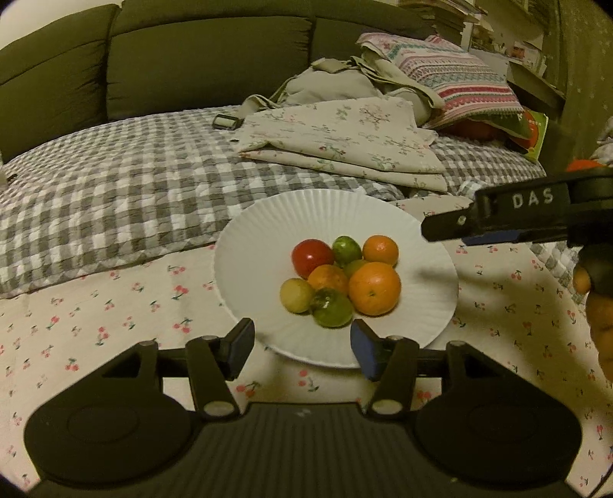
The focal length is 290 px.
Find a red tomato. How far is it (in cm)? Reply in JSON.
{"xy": [311, 253], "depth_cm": 24.6}
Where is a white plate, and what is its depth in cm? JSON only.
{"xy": [252, 263], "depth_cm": 24.3}
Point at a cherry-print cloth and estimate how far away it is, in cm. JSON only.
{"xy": [173, 293], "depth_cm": 23.5}
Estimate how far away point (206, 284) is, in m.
0.251
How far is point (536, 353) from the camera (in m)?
0.196
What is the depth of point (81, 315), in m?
0.207
